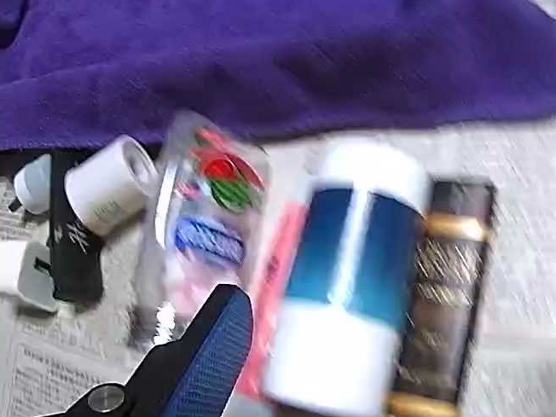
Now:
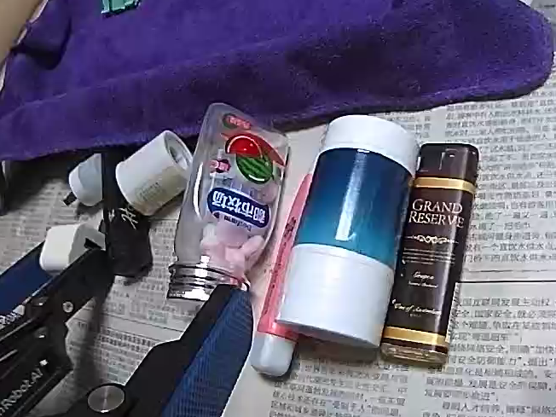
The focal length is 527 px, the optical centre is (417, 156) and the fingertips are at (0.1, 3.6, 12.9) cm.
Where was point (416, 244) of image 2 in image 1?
[426, 299]
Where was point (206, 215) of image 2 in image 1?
[171, 247]
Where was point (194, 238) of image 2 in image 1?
[155, 271]
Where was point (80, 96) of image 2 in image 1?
[31, 86]
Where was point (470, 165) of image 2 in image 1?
[489, 209]
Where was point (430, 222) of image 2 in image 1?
[442, 274]
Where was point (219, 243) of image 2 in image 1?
[185, 281]
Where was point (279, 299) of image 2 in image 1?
[260, 355]
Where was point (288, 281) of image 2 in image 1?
[272, 335]
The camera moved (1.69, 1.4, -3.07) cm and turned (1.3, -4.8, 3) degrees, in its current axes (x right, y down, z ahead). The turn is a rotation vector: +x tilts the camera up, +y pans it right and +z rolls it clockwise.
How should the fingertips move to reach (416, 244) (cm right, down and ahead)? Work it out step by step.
Same point in image 1: (426, 299)
Lens distortion: small
Without the rotation = (426, 299) rotated by (-1.3, 4.8, -3) degrees = (478, 311)
Disparity in y = 311 - 244 = 67 px
Pixels from centre = 311 - 156 = 155 px
Depth = (focal length × move down - pixels from centre × move ahead) / disparity = (527 × 1.4 - 155 × (-3.07)) / 67 = (737.8 - (-475.85)) / 67 = 1213.65 / 67 = 18.1 cm
Right of the camera = (x - centre x) × depth / focal length = (416 - 417) × 18.1 / 527 = 0.0 cm
Down from the camera = (y - centre y) × depth / focal length = (244 - 156) × 18.1 / 527 = 3.0 cm
Offset = (right, down, depth) - fingertips = (0.0, 3.0, 18.1) - (0.1, 3.6, 12.9) = (-0.1, -0.6, 5.2) cm
Is that point where the fingertips would close? no
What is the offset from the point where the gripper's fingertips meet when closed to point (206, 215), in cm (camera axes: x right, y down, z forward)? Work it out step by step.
Same point in image 1: (171, 247)
Lens distortion: too large to triangulate
Estimated depth ≈ 18.0 cm
Right of the camera ≈ -7.7 cm
Down from the camera ≈ 2.1 cm
Offset = (right, down, depth) - fingertips = (-7.7, 2.1, 18.0) - (0.1, 3.6, 12.9) = (-7.8, -1.5, 5.1) cm
Is that point where the fingertips would close? no
